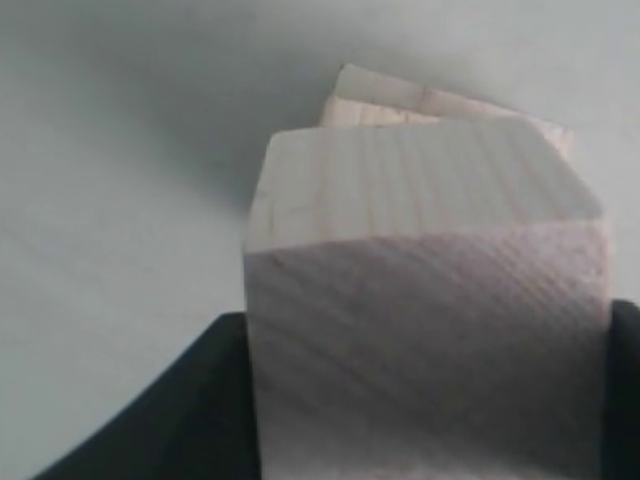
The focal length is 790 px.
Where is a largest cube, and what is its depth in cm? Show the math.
Pixel: (427, 299)
Edges: (251, 346), (608, 320)
Size in the image = √((608 - 251)² + (346 - 320)²) = 358 px
Real size ≈ 4.7 cm
Distance = focal length × real size / size in the image = 790 × 4.7 / 358 = 10.4 cm
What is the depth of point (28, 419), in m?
0.36
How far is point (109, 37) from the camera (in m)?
0.35
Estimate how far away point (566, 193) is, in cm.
11.6
